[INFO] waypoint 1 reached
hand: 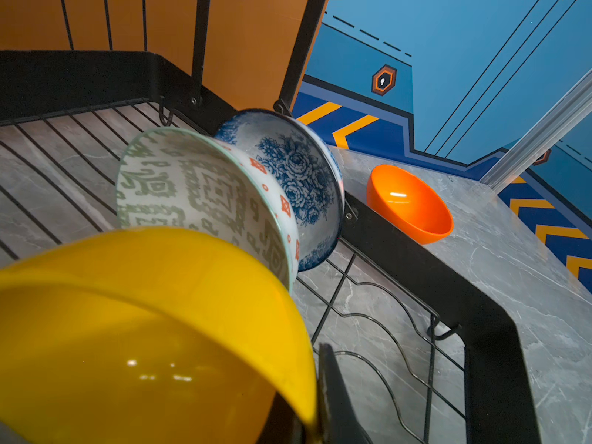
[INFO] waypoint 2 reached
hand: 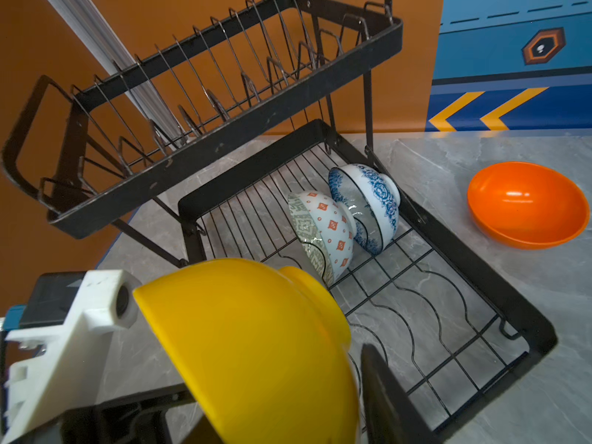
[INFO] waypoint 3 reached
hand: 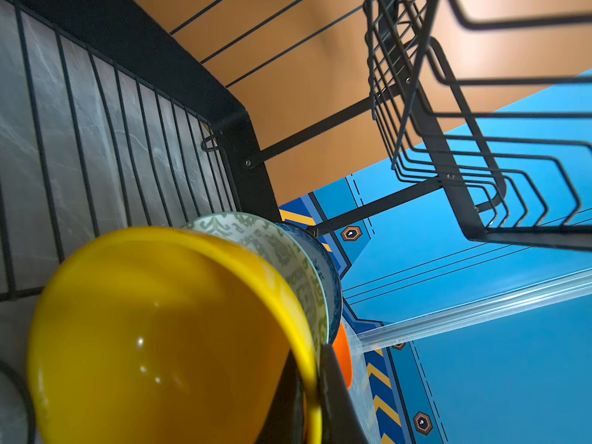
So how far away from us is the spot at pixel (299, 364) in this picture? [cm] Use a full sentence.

The distance from the camera to the spot at pixel (299, 364) comes out to 7.6 cm.

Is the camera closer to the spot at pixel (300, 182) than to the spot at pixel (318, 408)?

no

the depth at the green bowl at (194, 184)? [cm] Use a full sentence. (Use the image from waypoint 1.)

Relative to the camera, the green bowl at (194, 184) sits at a depth of 17.2 cm.

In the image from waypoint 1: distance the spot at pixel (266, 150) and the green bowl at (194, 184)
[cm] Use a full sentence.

The spot at pixel (266, 150) and the green bowl at (194, 184) are 6.9 cm apart.

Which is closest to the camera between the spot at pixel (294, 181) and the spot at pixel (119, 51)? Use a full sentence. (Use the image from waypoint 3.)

Measured from the camera, the closer of the spot at pixel (294, 181) and the spot at pixel (119, 51) is the spot at pixel (119, 51).

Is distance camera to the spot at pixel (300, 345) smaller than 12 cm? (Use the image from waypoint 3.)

yes

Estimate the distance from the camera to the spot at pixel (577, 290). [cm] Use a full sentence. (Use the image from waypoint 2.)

The depth of the spot at pixel (577, 290) is 25.8 cm.

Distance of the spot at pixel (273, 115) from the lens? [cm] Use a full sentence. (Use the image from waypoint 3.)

From where the picture was taken, the spot at pixel (273, 115) is about 36.5 cm away.

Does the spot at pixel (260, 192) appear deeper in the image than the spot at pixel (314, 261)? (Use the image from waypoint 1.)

no

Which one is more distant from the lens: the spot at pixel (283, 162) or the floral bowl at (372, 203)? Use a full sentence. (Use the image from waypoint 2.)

Between the spot at pixel (283, 162) and the floral bowl at (372, 203), the one lying at greater depth is the spot at pixel (283, 162).

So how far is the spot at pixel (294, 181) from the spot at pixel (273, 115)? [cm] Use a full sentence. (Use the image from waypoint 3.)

The distance separating the spot at pixel (294, 181) and the spot at pixel (273, 115) is roughly 11.4 cm.

